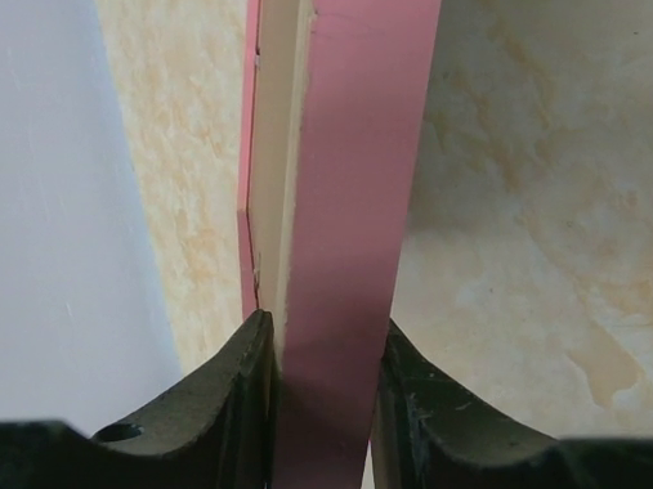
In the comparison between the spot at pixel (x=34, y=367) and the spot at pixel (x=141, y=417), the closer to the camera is the spot at pixel (x=141, y=417).
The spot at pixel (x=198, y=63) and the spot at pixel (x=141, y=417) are 43.7 cm apart.
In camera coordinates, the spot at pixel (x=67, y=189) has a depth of 58.9 cm.
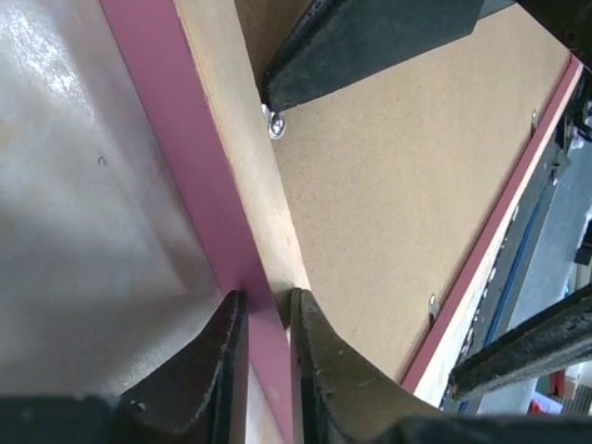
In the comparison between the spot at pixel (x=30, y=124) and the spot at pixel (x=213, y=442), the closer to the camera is the spot at pixel (x=213, y=442).
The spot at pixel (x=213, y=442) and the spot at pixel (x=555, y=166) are 58.9 cm apart.
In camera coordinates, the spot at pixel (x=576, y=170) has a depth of 72.8 cm.
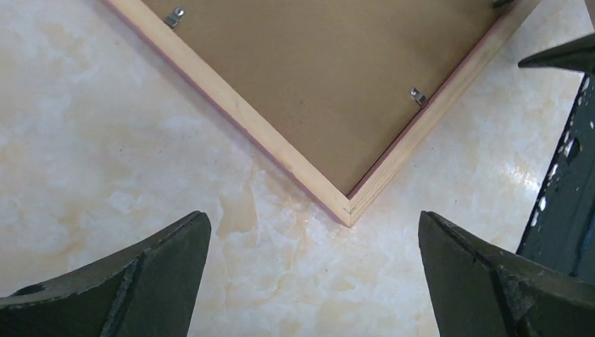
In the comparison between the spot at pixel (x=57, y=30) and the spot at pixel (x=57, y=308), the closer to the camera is the spot at pixel (x=57, y=308).
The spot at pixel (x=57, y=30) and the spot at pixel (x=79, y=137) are 7.3 cm apart.
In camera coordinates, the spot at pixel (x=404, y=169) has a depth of 30.0 cm.
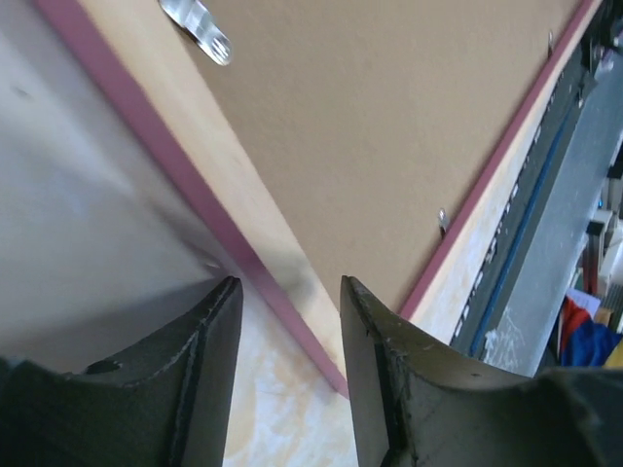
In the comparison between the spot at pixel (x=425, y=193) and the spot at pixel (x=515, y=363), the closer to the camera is the spot at pixel (x=425, y=193).
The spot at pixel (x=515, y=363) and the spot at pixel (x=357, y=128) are 56.6 cm apart.
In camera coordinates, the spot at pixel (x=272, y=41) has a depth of 13.3 cm.
